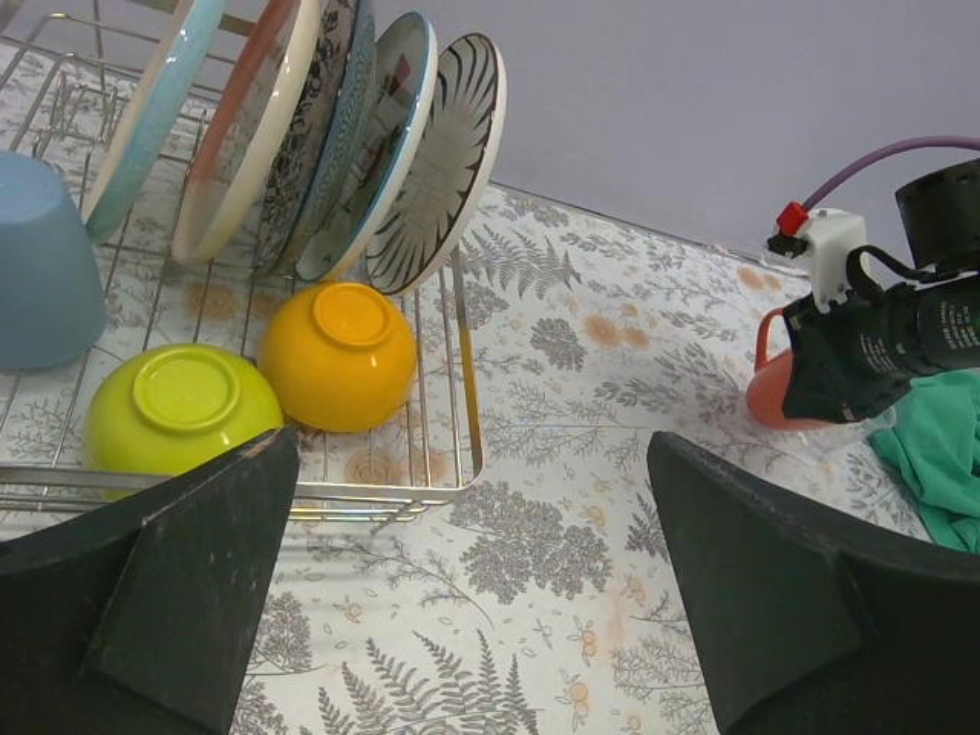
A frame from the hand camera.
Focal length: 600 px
Query: If the gripper were moved 300 mm forward, would its fingertips pass beyond the orange-yellow bowl @ (339, 345)? True or false?
Result: True
Query: Moving the orange-yellow bowl @ (339, 345) toward the light-blue cup: is that a move to the left or to the right in this view?
Result: Left
